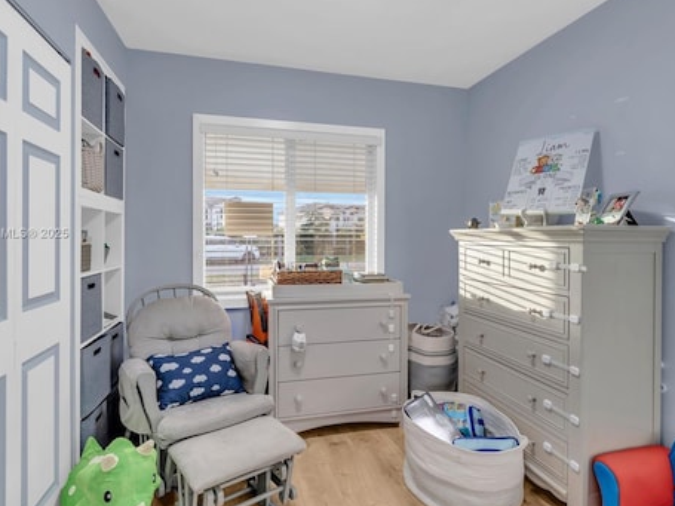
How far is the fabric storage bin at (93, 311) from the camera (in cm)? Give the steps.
Edge pixels: (91, 274), (91, 338)
Actual size ≈ 32.8 cm
Size in pixels = 338 − 274 = 64 px
Focal length ≈ 420 px
Distance = focal length × actual size / size in pixels = 420 × 32.8 / 64 = 215.2 cm
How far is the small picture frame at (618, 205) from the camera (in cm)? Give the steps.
Edge pixels: (601, 222), (638, 192)
Actual size ≈ 23.5 cm
Size in pixels = √((638 − 601)² + (222 − 192)²) = 48 px
Distance = focal length × actual size / size in pixels = 420 × 23.5 / 48 = 205.6 cm
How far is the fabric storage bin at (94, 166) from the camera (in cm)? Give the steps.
Edge pixels: (93, 142), (92, 191)
Actual size ≈ 26.5 cm
Size in pixels = √((93 − 92)² + (191 − 142)²) = 49 px
Distance = focal length × actual size / size in pixels = 420 × 26.5 / 49 = 227.1 cm
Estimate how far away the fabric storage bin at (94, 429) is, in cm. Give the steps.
Edge pixels: (106, 399), (80, 452)
Actual size ≈ 31.5 cm
Size in pixels = √((106 − 80)² + (452 − 399)²) = 59 px
Distance = focal length × actual size / size in pixels = 420 × 31.5 / 59 = 224.2 cm
